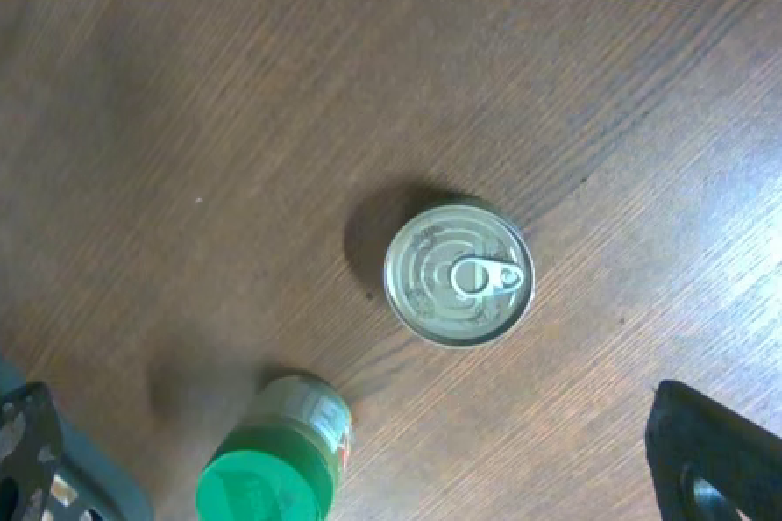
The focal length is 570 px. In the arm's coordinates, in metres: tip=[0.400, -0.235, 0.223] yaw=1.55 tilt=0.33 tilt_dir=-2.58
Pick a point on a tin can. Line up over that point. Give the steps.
Tin can: at (458, 269)
Spot straight below the gripper: (434, 213)
Gap right in the picture: about 0.013 m
Gap up in the picture: about -0.029 m
Picture right, in the arm's axes = (cos(yaw), sin(yaw)) = (cos(1.55), sin(1.55)) = (0.021, 1.000)
Picture up, in the arm's axes = (-sin(yaw), cos(yaw)) = (-1.000, 0.021)
Move = gap right * picture right + gap up * picture up = 0.013 * (0.021, 1.000) + (-0.029) * (-1.000, 0.021) = (0.029, 0.012) m
Goal = tip + move = (0.400, -0.235) + (0.029, 0.012) = (0.429, -0.223) m
Distance to move = sqrt(0.029^2 + 0.012^2) = 0.031 m
Lined up before moving (within 0.02 m)? 0.031 >= 0.02, so no
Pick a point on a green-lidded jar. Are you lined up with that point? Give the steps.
Green-lidded jar: at (270, 476)
Spot straight below the gripper: (434, 213)
Gap right in the picture: about -0.072 m
Gap up in the picture: about -0.123 m
Picture right, in the arm's axes = (cos(yaw), sin(yaw)) = (cos(1.55), sin(1.55)) = (0.021, 1.000)
Picture up, in the arm's axes = (-sin(yaw), cos(yaw)) = (-1.000, 0.021)
Move = gap right * picture right + gap up * picture up = -0.072 * (0.021, 1.000) + (-0.123) * (-1.000, 0.021) = (0.121, -0.075) m
Goal = tip + move = (0.400, -0.235) + (0.121, -0.075) = (0.521, -0.310) m
Distance to move = sqrt(0.121^2 + (-0.075)^2) = 0.142 m
Lined up (within 0.02 m)? 0.142 >= 0.02, so no
